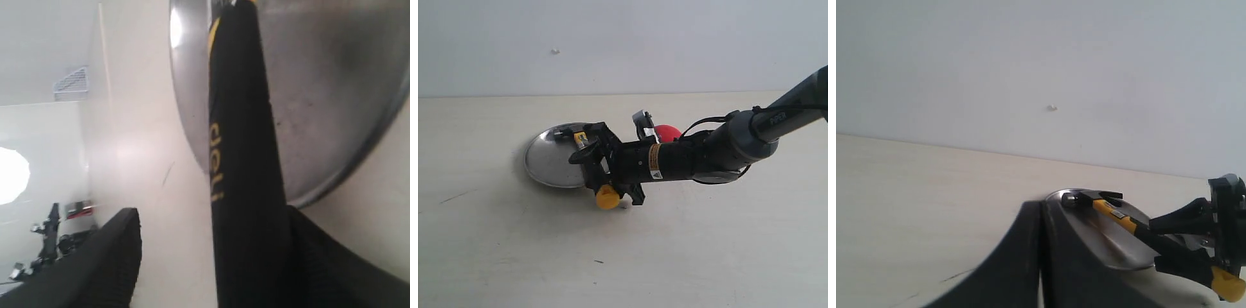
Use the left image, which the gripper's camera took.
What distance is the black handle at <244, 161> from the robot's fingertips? 4.3 centimeters
